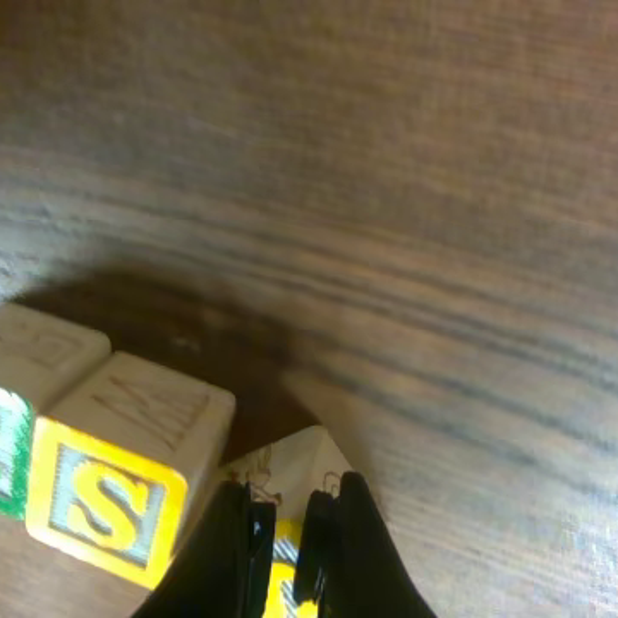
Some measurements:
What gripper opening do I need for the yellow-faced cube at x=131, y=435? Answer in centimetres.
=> 3.1
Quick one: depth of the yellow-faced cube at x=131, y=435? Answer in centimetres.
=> 10.0
